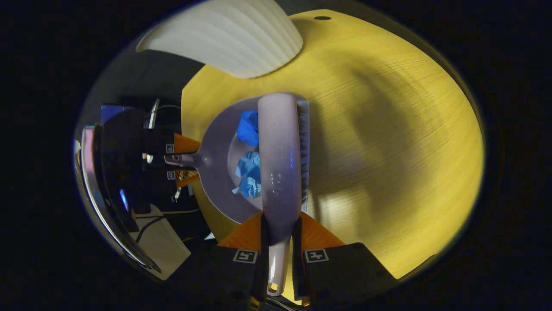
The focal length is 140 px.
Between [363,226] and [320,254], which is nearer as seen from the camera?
[320,254]

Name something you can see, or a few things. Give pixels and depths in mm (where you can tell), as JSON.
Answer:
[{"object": "bin", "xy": [228, 39]}, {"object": "grey broom", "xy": [280, 160], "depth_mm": 101}, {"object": "dustpan", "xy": [220, 172]}]

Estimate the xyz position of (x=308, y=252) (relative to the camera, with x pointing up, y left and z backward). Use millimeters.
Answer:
(-63, -18, -63)

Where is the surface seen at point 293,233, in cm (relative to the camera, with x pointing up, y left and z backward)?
(-7.2, -1.4, -10.3)

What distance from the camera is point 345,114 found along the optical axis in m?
0.155

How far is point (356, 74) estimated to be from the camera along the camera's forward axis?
0.446ft

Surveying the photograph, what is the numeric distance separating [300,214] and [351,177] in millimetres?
88

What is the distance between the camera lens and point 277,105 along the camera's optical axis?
100 mm

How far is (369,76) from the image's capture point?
0.415ft

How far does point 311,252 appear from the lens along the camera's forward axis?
0.206ft

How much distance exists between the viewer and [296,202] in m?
0.105

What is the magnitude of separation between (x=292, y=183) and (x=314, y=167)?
9.0 centimetres

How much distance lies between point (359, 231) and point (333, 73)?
0.267 meters

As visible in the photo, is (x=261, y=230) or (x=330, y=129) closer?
(x=261, y=230)

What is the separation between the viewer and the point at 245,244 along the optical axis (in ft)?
0.253

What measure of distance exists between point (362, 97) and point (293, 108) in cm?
11.5

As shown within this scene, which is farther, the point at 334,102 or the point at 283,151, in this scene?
the point at 334,102

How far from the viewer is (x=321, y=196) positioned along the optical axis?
0.180 metres
